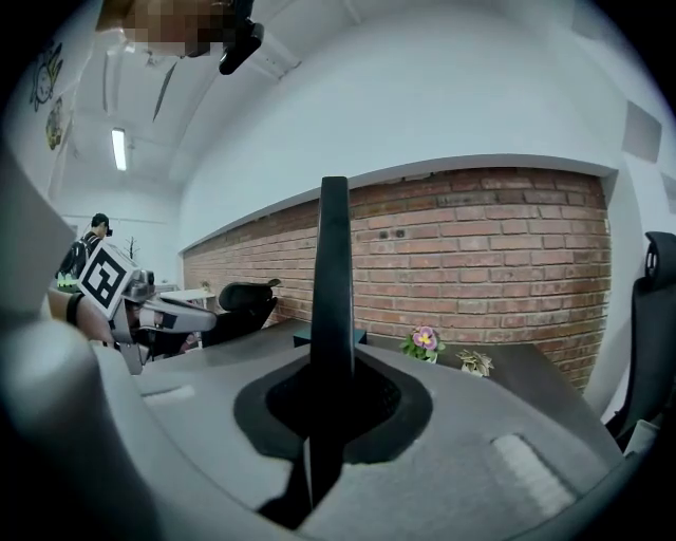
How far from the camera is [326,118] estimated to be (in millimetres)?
615

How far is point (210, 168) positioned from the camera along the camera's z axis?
1464 mm

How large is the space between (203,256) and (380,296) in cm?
225.3

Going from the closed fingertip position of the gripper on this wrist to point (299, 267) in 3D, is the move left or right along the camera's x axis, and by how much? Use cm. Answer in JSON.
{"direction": "left", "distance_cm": 20.7}

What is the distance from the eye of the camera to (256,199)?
0.884m

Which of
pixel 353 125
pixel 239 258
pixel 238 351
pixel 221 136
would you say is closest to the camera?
pixel 238 351

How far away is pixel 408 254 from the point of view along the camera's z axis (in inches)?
23.58

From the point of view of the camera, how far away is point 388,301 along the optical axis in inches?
25.06

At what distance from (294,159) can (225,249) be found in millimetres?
1153

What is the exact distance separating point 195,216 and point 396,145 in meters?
2.414

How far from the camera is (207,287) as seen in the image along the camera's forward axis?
1.600m

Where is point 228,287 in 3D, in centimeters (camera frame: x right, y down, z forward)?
(-44.2, 10.0, 57.2)

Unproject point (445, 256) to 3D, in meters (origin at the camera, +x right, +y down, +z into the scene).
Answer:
(0.395, -0.026, 0.529)

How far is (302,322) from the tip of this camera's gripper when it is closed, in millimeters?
790

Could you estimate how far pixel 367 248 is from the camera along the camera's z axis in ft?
2.240

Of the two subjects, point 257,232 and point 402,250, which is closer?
point 402,250

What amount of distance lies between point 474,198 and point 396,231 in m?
0.332

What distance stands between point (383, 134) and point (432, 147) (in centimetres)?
18.7

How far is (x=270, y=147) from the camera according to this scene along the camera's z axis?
82.8 cm

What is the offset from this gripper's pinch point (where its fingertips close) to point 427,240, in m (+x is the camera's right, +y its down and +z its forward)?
(0.345, -0.140, 0.455)

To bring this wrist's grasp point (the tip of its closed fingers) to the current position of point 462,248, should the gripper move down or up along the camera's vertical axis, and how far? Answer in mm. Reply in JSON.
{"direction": "up", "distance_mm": 105}

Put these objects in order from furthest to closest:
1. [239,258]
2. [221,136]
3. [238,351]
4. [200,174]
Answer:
[200,174], [221,136], [239,258], [238,351]

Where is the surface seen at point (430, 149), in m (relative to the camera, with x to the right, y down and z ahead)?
(0.303, -0.374, 0.420)

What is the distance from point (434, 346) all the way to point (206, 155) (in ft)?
10.050

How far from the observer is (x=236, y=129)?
3.835ft

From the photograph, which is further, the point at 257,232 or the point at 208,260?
the point at 208,260
